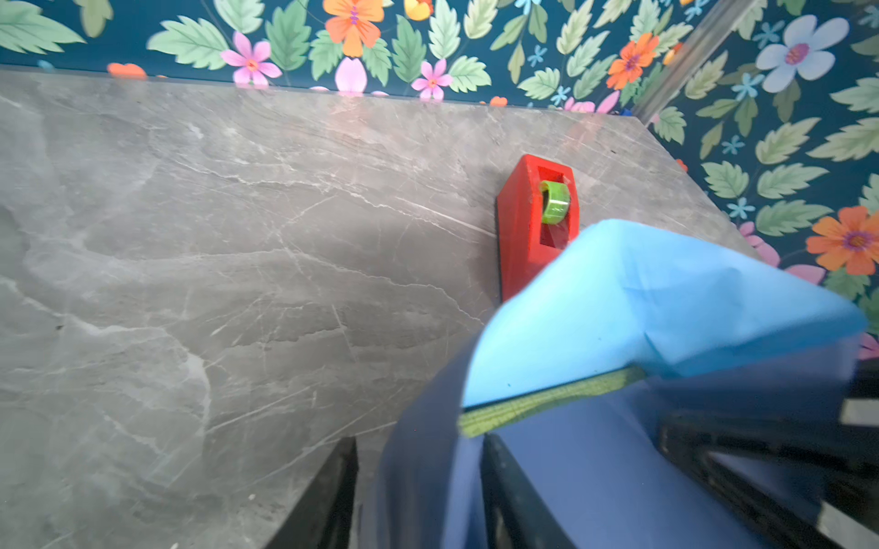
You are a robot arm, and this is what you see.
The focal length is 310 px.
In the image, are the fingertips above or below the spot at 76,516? Above.
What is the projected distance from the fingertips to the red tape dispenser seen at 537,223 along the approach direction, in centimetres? Approximately 21.4 centimetres.
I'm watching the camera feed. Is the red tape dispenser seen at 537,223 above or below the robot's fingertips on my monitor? Above.
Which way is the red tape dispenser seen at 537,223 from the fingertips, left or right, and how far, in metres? Right by 0.110 metres.
